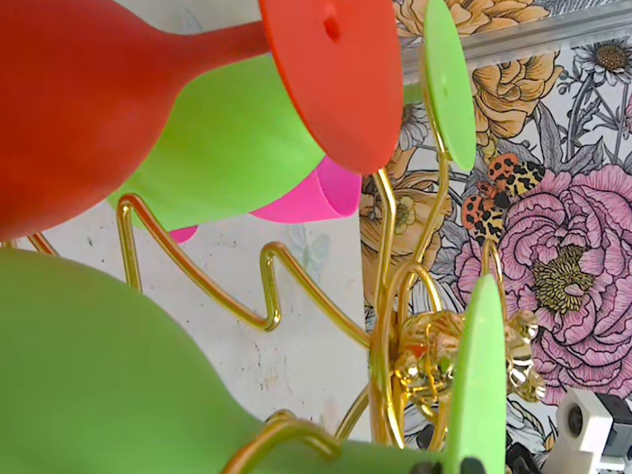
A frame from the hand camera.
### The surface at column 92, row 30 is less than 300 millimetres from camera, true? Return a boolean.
True

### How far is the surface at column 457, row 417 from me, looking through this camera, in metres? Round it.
0.10

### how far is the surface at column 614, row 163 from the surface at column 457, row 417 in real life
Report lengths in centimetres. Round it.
82

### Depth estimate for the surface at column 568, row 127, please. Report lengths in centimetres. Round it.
81

